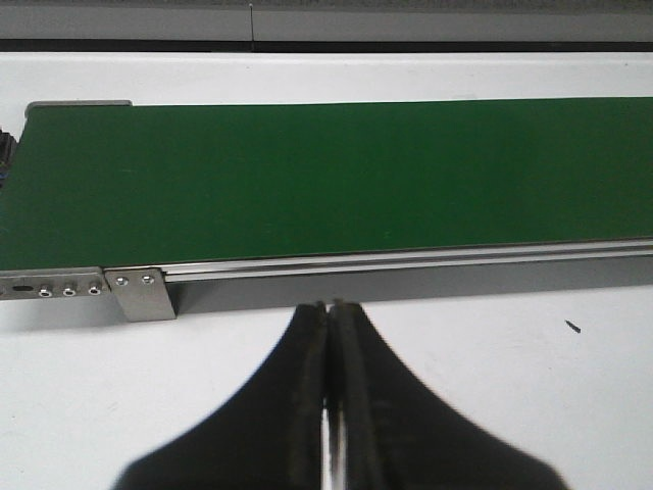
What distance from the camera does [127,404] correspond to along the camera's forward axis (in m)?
0.330

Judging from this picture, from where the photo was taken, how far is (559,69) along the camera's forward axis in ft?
1.909

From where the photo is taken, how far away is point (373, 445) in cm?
6.3

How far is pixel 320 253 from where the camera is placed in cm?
32.7

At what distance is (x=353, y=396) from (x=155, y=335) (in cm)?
31.5

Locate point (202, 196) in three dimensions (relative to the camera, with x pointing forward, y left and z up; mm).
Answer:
(349, 87, 18)

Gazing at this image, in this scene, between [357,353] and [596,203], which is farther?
[596,203]

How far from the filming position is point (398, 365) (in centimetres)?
8.5

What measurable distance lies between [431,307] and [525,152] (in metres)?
0.143

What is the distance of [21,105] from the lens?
19.12 inches

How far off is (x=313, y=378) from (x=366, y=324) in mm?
25

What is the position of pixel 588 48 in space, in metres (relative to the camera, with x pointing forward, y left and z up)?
(0.612, -0.316, 0.211)

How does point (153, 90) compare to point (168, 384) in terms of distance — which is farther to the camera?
point (153, 90)

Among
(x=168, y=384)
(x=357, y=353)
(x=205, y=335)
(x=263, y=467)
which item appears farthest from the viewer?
(x=205, y=335)

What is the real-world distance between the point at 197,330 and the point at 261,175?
12.2cm

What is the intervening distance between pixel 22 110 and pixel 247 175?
10.66 inches

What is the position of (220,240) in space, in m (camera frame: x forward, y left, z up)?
(0.328, 0.070, -0.012)

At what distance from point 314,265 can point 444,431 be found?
26.7 centimetres

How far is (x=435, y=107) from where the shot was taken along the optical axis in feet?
1.381

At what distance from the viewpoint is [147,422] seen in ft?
1.065

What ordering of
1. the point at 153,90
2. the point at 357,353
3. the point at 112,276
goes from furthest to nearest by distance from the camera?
the point at 153,90
the point at 112,276
the point at 357,353

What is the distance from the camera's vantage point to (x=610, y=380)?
1.185ft

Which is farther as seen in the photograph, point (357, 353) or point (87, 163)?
point (87, 163)
